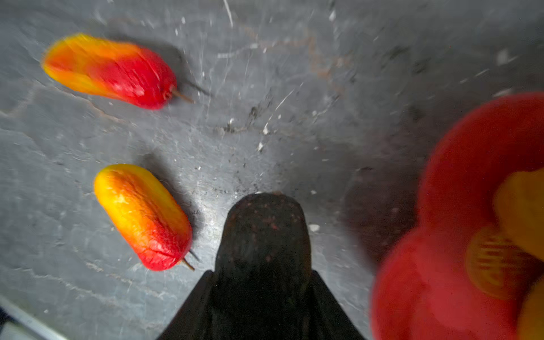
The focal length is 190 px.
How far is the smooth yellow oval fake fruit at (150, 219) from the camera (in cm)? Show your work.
Real span ≈ 7.5 cm
Edge pixels: (110, 165), (180, 260)
Apparent span = √((180 - 110)² + (260 - 165)²) = 118 px
Distance from the camera = focal length · real span / apparent span = 190 · 7.5 / 118 = 12.1 cm
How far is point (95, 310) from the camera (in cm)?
16.8
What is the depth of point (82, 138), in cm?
15.4
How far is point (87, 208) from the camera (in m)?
0.159
